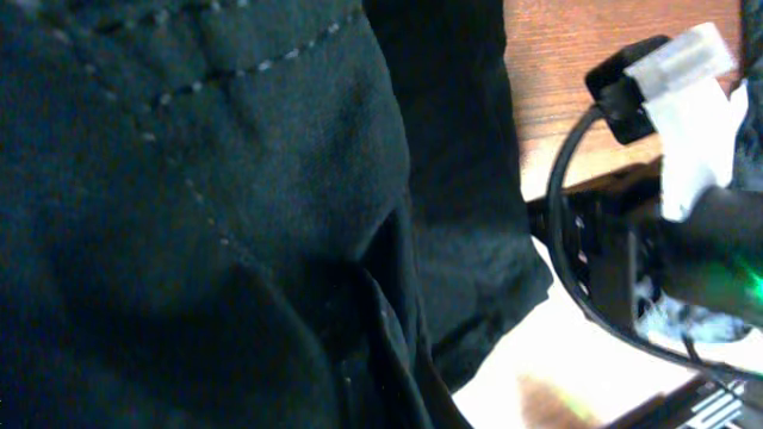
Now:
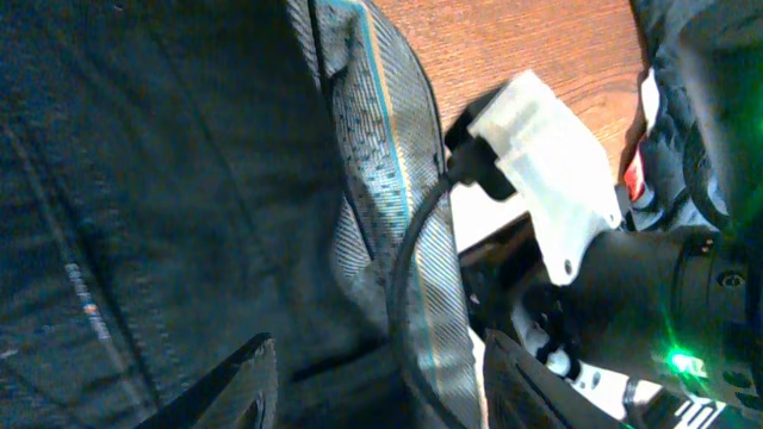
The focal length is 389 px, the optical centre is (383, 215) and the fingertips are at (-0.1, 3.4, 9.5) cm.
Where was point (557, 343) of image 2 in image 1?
[650, 270]
